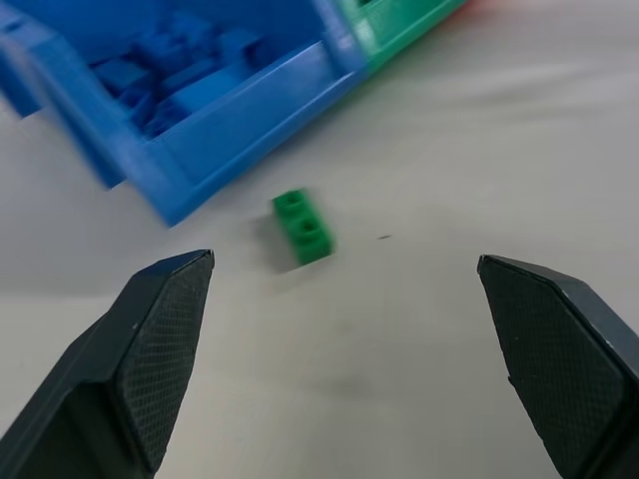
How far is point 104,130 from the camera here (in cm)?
15.1

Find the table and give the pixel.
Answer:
[419, 329]

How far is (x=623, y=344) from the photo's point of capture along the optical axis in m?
0.061

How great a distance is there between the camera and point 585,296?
0.071 m

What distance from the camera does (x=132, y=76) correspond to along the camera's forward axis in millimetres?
238

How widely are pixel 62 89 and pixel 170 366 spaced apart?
0.138 metres

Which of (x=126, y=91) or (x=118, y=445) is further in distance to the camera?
(x=126, y=91)

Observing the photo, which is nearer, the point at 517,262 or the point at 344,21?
the point at 517,262

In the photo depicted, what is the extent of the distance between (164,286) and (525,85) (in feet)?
0.825

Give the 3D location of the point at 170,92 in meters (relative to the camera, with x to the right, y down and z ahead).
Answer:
(-0.090, -0.090, 0.235)

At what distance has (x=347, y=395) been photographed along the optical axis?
126mm

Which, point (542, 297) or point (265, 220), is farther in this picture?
point (265, 220)

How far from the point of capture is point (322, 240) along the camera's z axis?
0.171 metres

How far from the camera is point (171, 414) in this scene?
0.241ft

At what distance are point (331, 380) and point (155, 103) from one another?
191 mm

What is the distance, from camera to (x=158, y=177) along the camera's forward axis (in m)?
0.156

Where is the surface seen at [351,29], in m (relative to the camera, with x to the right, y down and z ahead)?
(0.016, -0.107, 0.197)

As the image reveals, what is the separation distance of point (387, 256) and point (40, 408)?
0.446 ft
